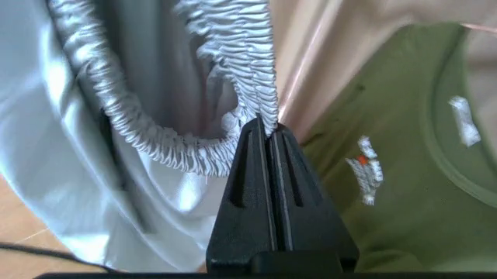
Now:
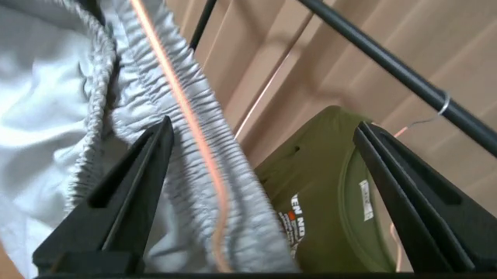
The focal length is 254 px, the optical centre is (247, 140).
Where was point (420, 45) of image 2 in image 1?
out of view
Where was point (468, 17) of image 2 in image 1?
out of view
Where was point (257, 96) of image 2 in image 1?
[308, 41]
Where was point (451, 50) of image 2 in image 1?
out of view
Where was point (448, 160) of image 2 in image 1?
out of view
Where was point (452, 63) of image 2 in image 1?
out of view
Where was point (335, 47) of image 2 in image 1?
out of view
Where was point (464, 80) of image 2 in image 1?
out of view
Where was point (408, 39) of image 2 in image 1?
out of view
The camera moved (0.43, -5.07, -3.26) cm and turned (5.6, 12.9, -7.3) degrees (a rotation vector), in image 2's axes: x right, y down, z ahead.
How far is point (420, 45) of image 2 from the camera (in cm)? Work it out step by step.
Match in image 1: out of view, so can't triangulate
Depth ≈ 44.4 cm
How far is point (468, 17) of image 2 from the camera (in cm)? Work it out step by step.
Match in image 1: out of view, so can't triangulate
Depth ≈ 39.0 cm
